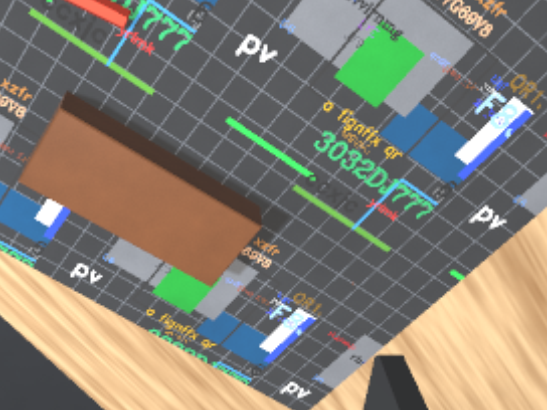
For this photo, is the surface at (x=141, y=360) or the surface at (x=529, y=3) closer to the camera?
surface at (x=529, y=3)
How far back from the lens is the block at (x=139, y=191) (centimetres)? Number only.
37.9
Let me know the depth of the surface at (x=439, y=107). Use centimetres. Number only.
39.9
